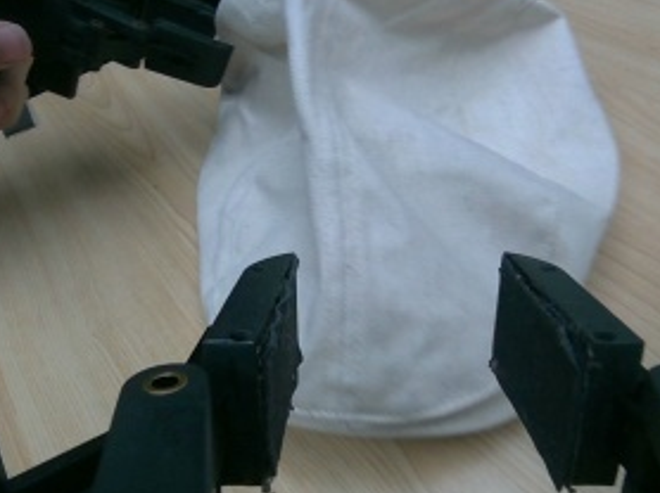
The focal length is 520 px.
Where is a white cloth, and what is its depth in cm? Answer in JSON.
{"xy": [414, 157], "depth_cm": 21.5}
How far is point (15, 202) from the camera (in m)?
0.305
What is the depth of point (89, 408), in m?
0.214
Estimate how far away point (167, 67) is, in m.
0.253
